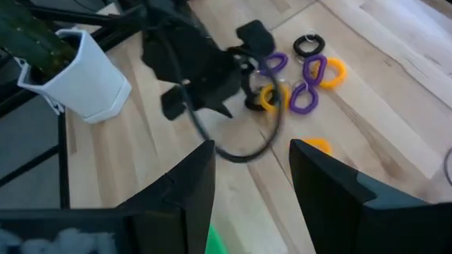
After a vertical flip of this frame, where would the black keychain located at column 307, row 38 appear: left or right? right
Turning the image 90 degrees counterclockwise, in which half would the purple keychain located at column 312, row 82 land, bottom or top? top
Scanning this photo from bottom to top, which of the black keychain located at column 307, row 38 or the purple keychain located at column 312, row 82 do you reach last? the black keychain
